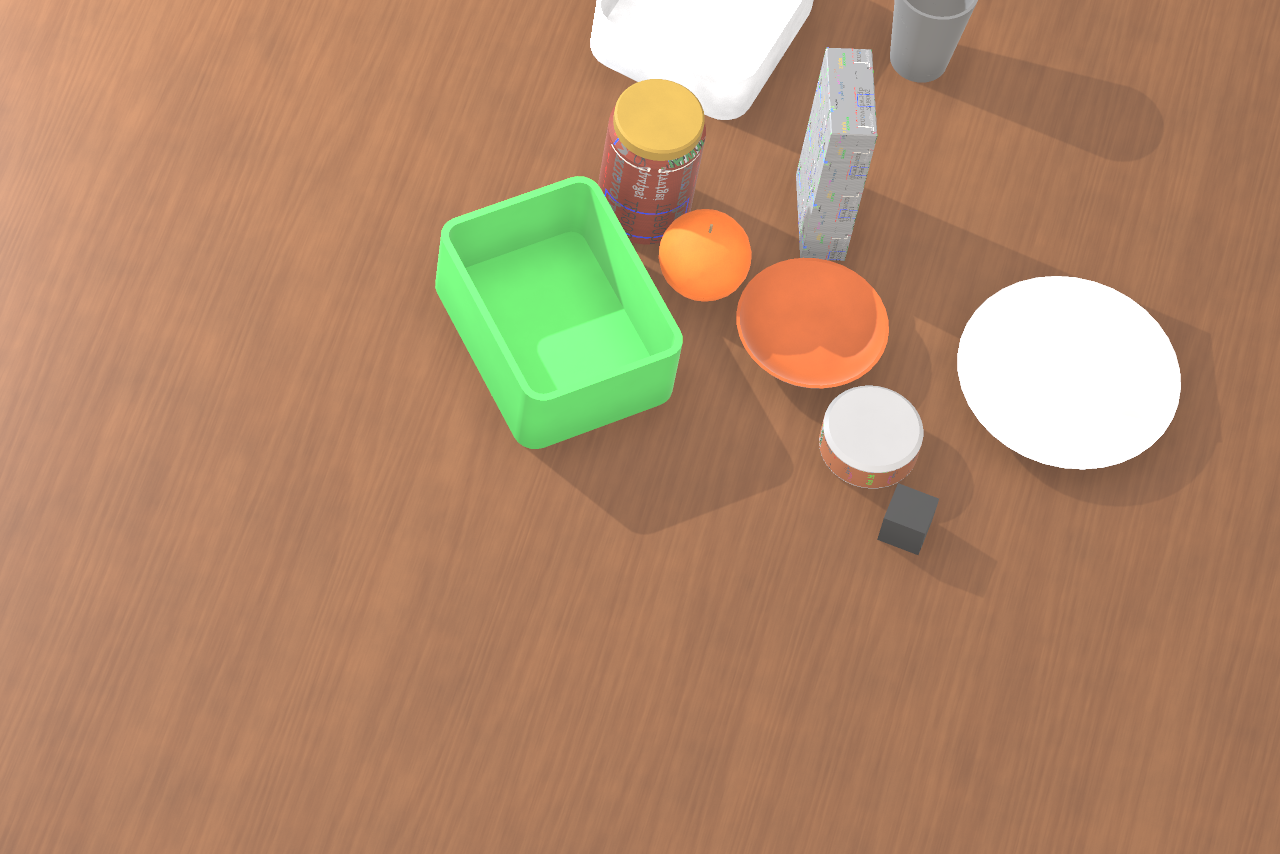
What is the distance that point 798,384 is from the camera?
3739 millimetres

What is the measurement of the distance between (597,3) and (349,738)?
2.389 feet

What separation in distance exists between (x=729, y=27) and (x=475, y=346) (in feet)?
1.395

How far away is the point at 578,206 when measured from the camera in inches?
149.29

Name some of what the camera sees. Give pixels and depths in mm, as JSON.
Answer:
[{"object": "can", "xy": [871, 437], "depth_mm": 3712}, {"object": "bowl", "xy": [812, 323], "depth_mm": 3802}]

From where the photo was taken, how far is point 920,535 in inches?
144.59

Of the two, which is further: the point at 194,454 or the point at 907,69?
the point at 907,69

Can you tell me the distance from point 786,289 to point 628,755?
1.536ft

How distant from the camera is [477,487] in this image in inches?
145.24

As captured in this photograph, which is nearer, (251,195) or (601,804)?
(601,804)

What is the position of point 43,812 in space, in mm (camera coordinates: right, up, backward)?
(-471, -304, -3497)

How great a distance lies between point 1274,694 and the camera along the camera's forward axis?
3.666 m

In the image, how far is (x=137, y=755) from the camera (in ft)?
11.584

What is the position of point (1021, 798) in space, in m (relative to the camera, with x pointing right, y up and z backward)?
(0.309, -0.301, -3.593)

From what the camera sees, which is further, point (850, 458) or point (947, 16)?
point (947, 16)

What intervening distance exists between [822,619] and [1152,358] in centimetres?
39.1

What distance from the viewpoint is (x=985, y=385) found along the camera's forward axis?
3779mm

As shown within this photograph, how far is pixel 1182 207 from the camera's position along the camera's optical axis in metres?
3.909
